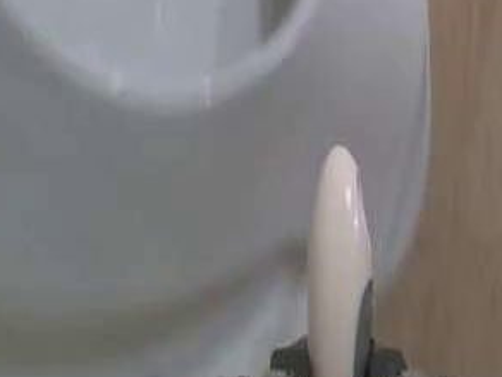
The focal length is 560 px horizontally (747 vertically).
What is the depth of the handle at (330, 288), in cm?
18.4
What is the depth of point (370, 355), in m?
0.182
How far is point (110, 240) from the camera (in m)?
0.217
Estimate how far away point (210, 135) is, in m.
0.231
